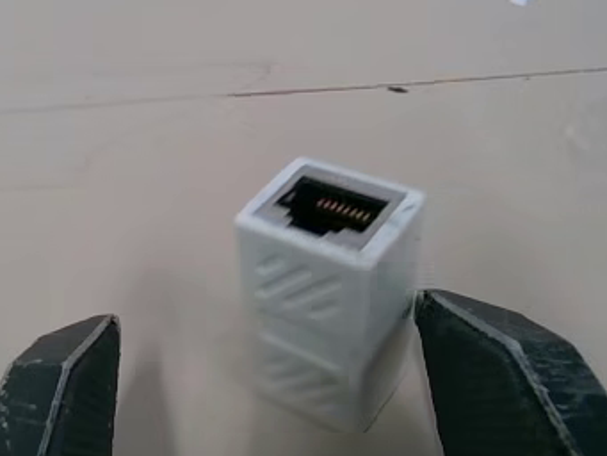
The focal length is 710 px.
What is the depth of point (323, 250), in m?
0.09
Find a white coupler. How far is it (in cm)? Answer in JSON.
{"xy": [326, 291], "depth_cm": 9.0}
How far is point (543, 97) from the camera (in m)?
0.17
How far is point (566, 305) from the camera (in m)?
0.11
